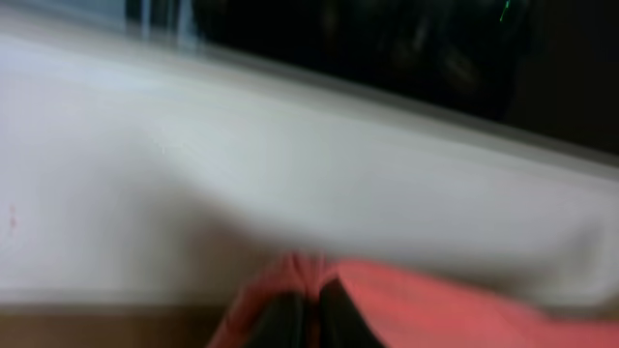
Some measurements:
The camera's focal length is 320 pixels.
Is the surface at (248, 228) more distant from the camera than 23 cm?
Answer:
yep
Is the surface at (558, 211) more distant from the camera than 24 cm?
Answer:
yep
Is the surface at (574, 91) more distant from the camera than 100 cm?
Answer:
nope
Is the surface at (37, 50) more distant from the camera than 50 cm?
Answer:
nope
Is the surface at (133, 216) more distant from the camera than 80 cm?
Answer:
nope
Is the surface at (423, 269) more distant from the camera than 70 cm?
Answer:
nope
